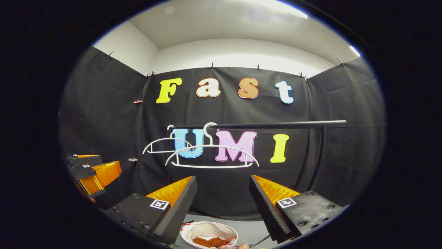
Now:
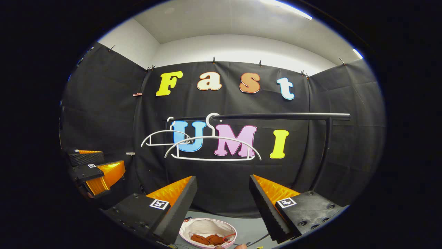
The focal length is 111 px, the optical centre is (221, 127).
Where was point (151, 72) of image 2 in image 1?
[150, 79]
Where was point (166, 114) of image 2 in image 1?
[166, 122]
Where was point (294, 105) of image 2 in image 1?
[293, 108]
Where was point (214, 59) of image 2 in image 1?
[212, 65]
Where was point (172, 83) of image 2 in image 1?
[171, 90]
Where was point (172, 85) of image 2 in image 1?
[171, 93]
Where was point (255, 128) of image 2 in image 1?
[254, 134]
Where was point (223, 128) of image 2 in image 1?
[223, 135]
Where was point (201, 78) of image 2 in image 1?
[200, 84]
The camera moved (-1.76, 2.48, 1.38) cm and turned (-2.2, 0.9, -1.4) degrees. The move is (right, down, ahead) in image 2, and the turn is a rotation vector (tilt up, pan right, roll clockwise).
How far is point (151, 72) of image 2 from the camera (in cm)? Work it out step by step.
In image 1: (150, 79)
Lens distortion: too large to triangulate
Depth ≈ 98.7 cm
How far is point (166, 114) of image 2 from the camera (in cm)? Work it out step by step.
In image 1: (166, 122)
Lens distortion: too large to triangulate
Depth ≈ 97.6 cm
